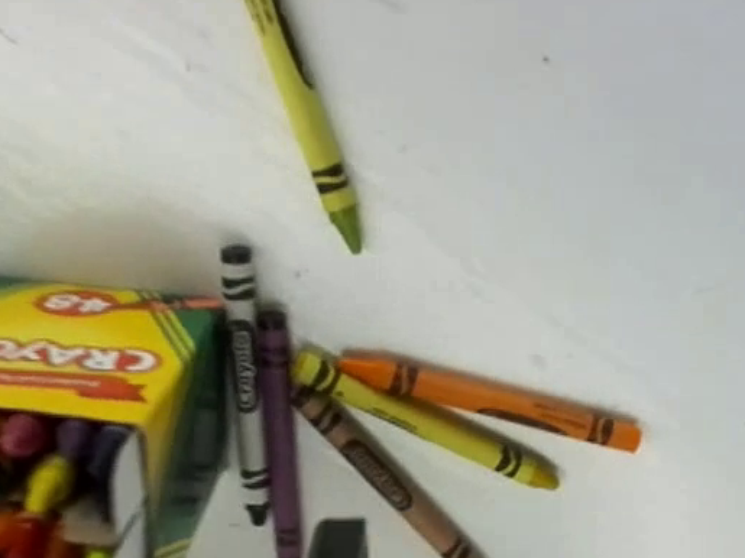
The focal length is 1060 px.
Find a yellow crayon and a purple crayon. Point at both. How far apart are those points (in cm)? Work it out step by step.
Yellow crayon: pixel (413, 417), depth ≈ 31.3 cm
Purple crayon: pixel (278, 412), depth ≈ 30.8 cm
Offset across the image ≈ 3.9 cm
Depth offset = 31.3 − 30.8 = 0.5 cm
Distance = √(offset across the image² + depth offset²) = √(3.9² + 0.5²) = 3.9 cm
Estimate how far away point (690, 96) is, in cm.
27.5
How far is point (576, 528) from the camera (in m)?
0.331
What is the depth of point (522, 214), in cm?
28.9
